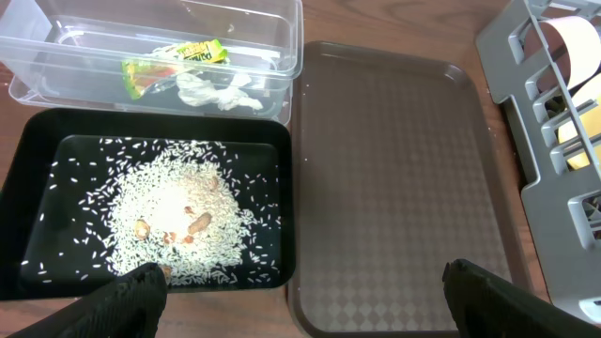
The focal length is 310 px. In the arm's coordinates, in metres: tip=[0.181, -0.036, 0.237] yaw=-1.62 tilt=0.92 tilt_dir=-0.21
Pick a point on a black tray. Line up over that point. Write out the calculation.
Black tray: pixel (63, 131)
Going straight down, the gripper lands at: (250, 302)
Error right in the image ≈ -0.223 m
Error up in the image ≈ 0.170 m
Image right, in the arm's axes = (cos(yaw), sin(yaw)) = (cos(-1.62), sin(-1.62)) = (-0.049, -0.999)
Image up, in the arm's axes = (-sin(yaw), cos(yaw)) = (0.999, -0.049)
Move = error right × image right + error up × image up = -0.223 × (-0.049, -0.999) + 0.170 × (0.999, -0.049) = (0.181, 0.214) m
New position = tip + move = (0.181, -0.036) + (0.181, 0.214) = (0.362, 0.178) m
Distance to move = √(0.181² + 0.214²) = 0.280 m
Lined up before the move (within 0.02 m)? 0.280 ≥ 0.02, so no
